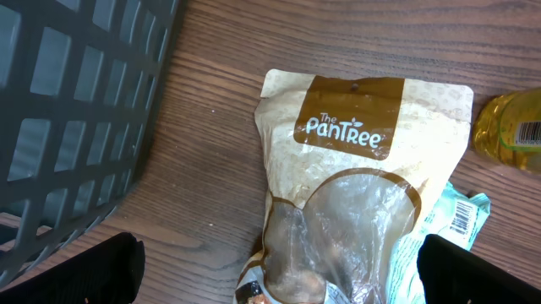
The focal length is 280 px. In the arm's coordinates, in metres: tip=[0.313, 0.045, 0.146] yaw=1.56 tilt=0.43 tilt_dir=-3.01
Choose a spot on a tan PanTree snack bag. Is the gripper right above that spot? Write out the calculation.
Tan PanTree snack bag: pixel (365, 136)
Going straight down, the gripper lands at: (279, 193)
Error right in the image ≈ 0.061 m
Error up in the image ≈ 0.043 m
Image right, in the arm's axes = (cos(yaw), sin(yaw)) = (cos(1.56), sin(1.56)) = (0.011, 1.000)
Image up, in the arm's axes = (-sin(yaw), cos(yaw)) = (-1.000, 0.011)
Move = error right · image right + error up · image up = 0.061 · (0.011, 1.000) + 0.043 · (-1.000, 0.011) = (-0.042, 0.061) m
Goal = tip + move = (0.313, 0.045) + (-0.042, 0.061) = (0.271, 0.106) m
Length of the move = √((-0.042)² + 0.061²) = 0.074 m
Lined up (within 0.02 m)? 0.074 ≥ 0.02, so no
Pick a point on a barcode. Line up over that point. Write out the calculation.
Barcode: pixel (525, 130)
Going straight down, the gripper lands at: (279, 193)
Error right in the image ≈ 0.165 m
Error up in the image ≈ 0.048 m
Image right, in the arm's axes = (cos(yaw), sin(yaw)) = (cos(1.56), sin(1.56)) = (0.011, 1.000)
Image up, in the arm's axes = (-sin(yaw), cos(yaw)) = (-1.000, 0.011)
Move = error right · image right + error up · image up = 0.165 · (0.011, 1.000) + 0.048 · (-1.000, 0.011) = (-0.046, 0.166) m
Goal = tip + move = (0.313, 0.045) + (-0.046, 0.166) = (0.267, 0.211) m
Length of the move = √((-0.046)² + 0.166²) = 0.172 m
Already lined up (within 0.02 m)? 0.172 ≥ 0.02, so no
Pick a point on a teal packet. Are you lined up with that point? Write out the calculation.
Teal packet: pixel (455, 219)
Going straight down, the gripper lands at: (279, 193)
Error right in the image ≈ 0.138 m
Error up in the image ≈ -0.022 m
Image right, in the arm's axes = (cos(yaw), sin(yaw)) = (cos(1.56), sin(1.56)) = (0.011, 1.000)
Image up, in the arm's axes = (-sin(yaw), cos(yaw)) = (-1.000, 0.011)
Move = error right · image right + error up · image up = 0.138 · (0.011, 1.000) + (-0.022) · (-1.000, 0.011) = (0.024, 0.138) m
Goal = tip + move = (0.313, 0.045) + (0.024, 0.138) = (0.337, 0.183) m
Length of the move = √(0.024² + 0.138²) = 0.140 m
Lined up (within 0.02 m)? 0.140 ≥ 0.02, so no
